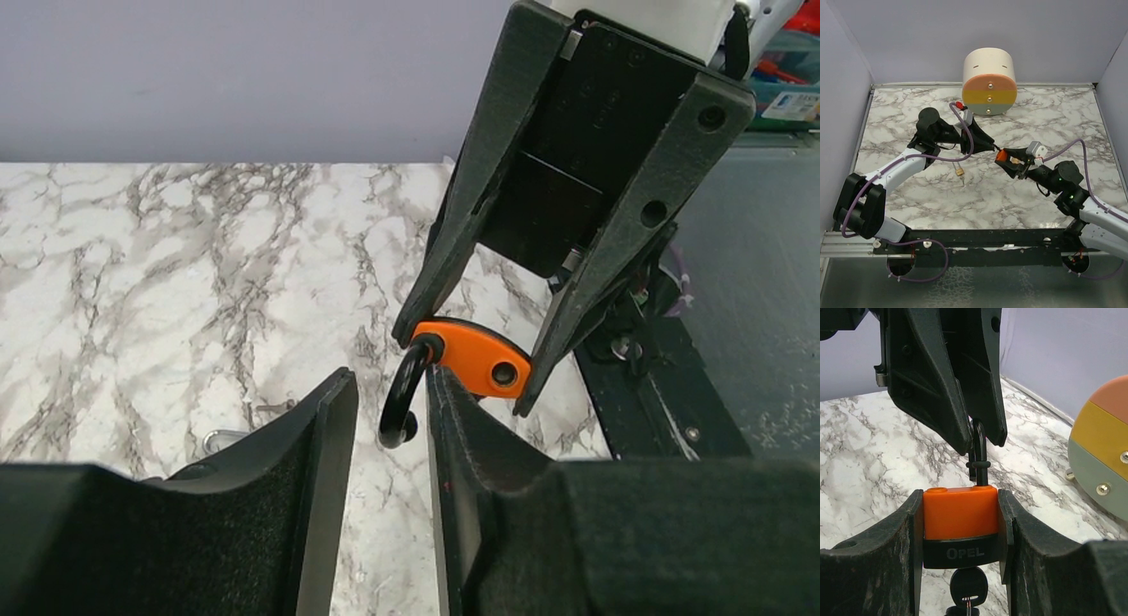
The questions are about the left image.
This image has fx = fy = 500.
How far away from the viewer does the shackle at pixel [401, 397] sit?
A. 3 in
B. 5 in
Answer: B
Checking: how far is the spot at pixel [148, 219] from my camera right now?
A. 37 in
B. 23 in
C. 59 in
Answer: B
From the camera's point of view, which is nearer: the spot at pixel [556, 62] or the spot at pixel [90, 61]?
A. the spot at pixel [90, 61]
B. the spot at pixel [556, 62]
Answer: B
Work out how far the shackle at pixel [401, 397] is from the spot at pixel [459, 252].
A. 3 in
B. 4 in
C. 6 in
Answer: A
